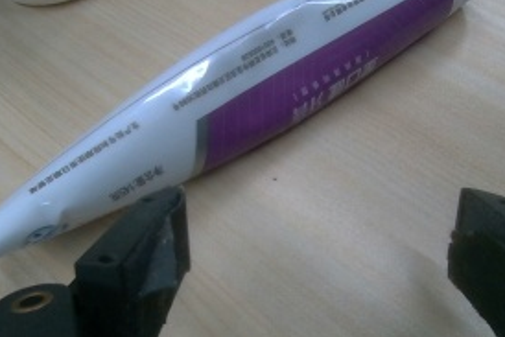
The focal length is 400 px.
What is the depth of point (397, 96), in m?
0.149
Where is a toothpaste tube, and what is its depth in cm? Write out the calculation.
Position in the image: (277, 67)
Edge pixels: (179, 63), (235, 156)
Apparent span = √((235 − 179)² + (156 − 63)²) = 109 px
Real span ≈ 3.3 cm
Depth = focal length × real span / apparent span = 400 × 3.3 / 109 = 12.1 cm
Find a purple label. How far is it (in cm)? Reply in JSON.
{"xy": [305, 87], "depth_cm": 13.1}
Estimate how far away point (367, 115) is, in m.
0.146
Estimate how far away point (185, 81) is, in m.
0.117
